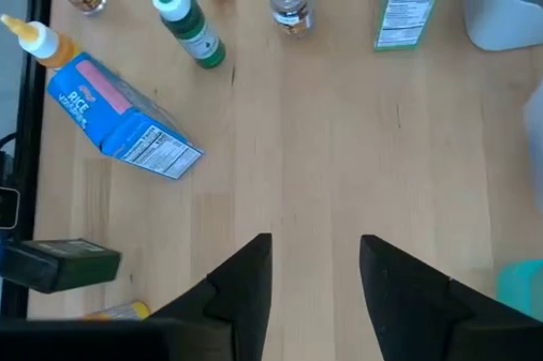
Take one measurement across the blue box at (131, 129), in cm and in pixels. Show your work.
True size ~ 13.3 cm
Edge pixels: (67, 65), (178, 176)
Size in pixels = sqrt((178 - 67)**2 + (176 - 65)**2) = 157 px
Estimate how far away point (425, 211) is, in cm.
31.8
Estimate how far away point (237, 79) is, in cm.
36.5
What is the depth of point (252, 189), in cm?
34.8
